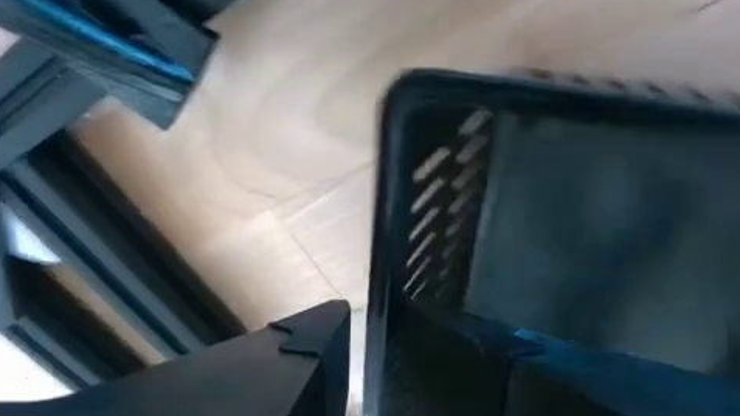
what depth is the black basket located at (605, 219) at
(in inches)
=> 5 in
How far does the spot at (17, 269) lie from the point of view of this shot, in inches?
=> 6 in
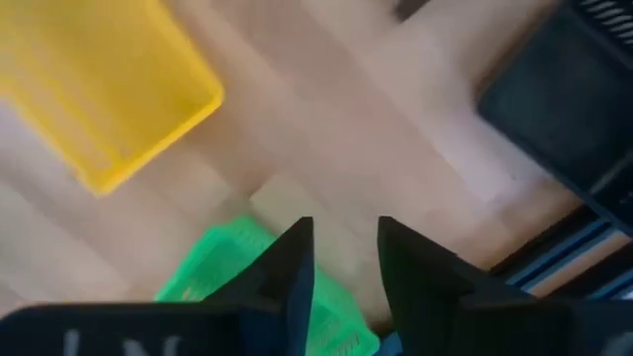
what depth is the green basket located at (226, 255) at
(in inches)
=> 11 in
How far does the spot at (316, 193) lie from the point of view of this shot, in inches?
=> 11 in
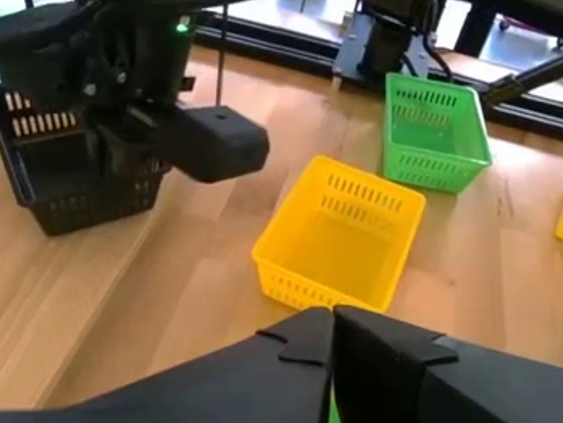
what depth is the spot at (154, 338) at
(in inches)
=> 16 in
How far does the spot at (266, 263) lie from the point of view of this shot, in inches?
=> 17 in
